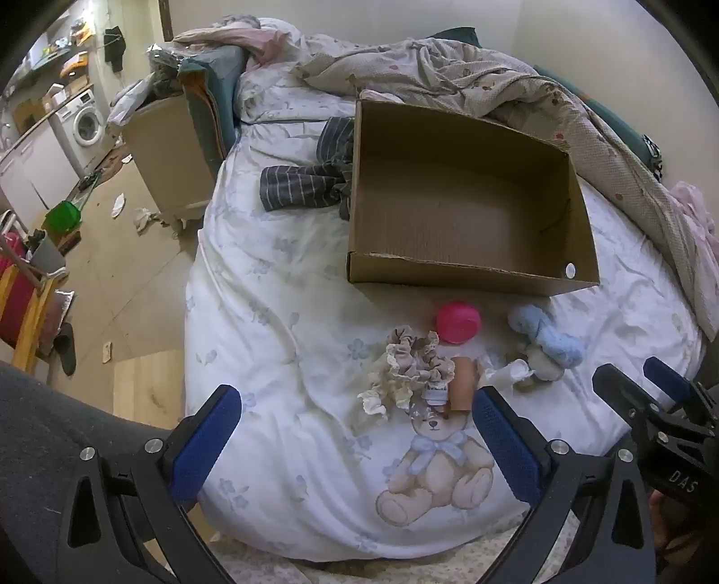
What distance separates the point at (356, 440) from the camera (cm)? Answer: 21.8 cm.
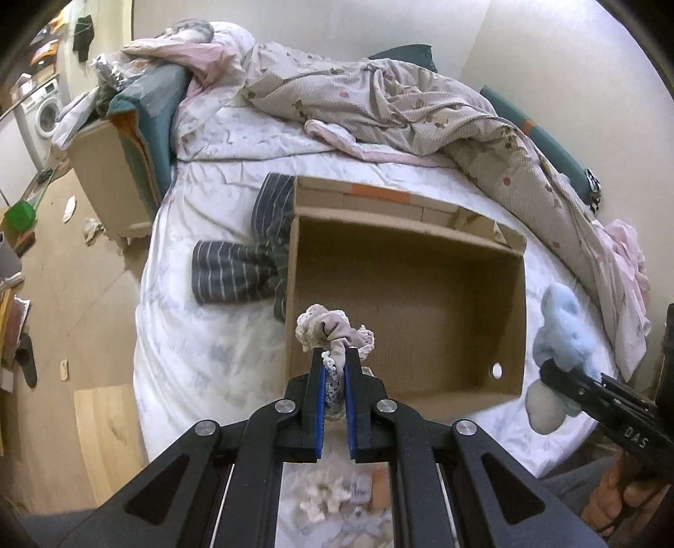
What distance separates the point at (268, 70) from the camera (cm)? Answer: 53.3 cm.
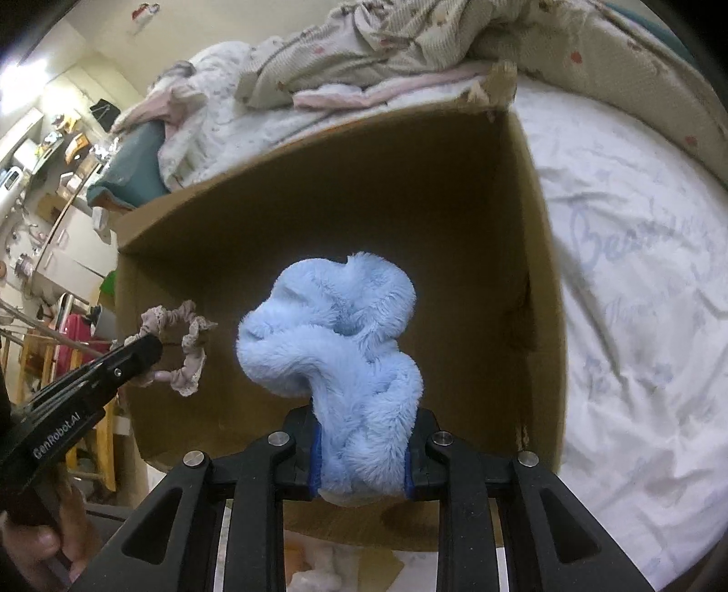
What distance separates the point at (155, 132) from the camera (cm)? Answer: 40.9 cm.
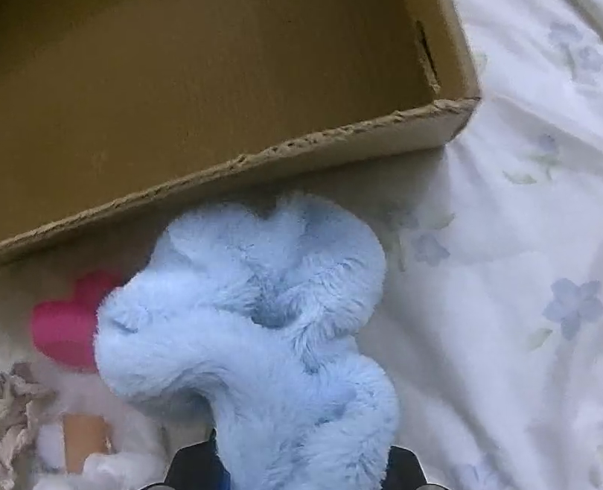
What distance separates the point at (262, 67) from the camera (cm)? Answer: 19.4 cm.
